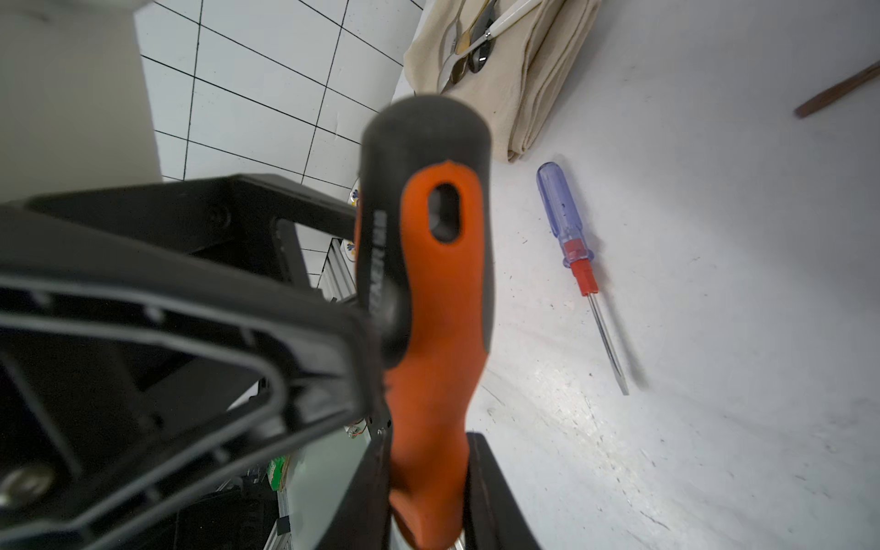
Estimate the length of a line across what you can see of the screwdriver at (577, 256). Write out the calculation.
Physical size ≈ 16.9 cm
Edge pixels: (543, 164), (628, 394)
Apparent size = sqrt((628 - 543)^2 + (394 - 164)^2) = 245 px
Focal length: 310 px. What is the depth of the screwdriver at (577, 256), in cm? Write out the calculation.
Depth = focal length * physical size / apparent size = 310 * 16.9 / 245 = 21.4 cm
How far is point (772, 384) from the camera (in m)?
0.15
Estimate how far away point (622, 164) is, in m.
0.22
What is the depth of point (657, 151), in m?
0.20
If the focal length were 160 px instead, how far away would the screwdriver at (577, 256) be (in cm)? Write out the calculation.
Depth = focal length * physical size / apparent size = 160 * 16.9 / 245 = 11.0 cm
